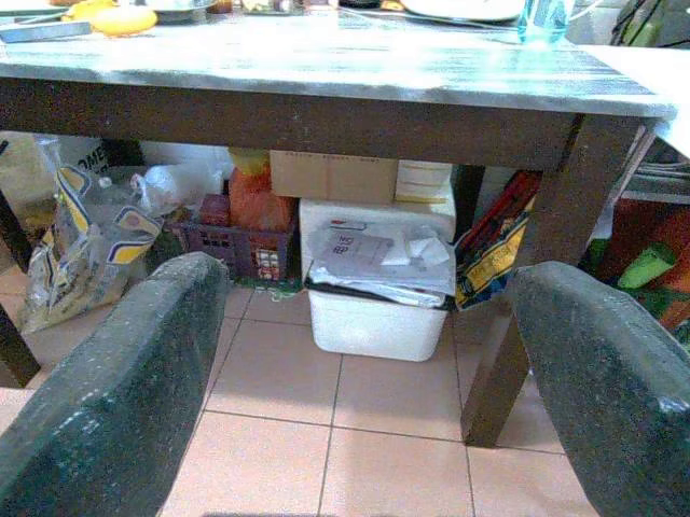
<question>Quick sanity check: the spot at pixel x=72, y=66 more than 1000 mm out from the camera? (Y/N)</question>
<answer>N.</answer>
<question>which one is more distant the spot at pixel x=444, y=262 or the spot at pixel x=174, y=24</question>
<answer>Looks like the spot at pixel x=444, y=262.</answer>
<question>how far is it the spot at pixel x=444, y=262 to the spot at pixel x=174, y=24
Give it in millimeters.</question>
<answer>About 652 mm.</answer>
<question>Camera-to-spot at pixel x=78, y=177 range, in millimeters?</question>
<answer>That's 1031 mm.</answer>
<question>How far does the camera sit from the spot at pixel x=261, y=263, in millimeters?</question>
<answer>Close to 1197 mm.</answer>
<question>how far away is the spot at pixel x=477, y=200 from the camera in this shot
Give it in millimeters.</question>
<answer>The spot at pixel x=477, y=200 sits about 1213 mm away.</answer>
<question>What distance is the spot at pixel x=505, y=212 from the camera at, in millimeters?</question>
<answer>Depth: 1192 mm.</answer>
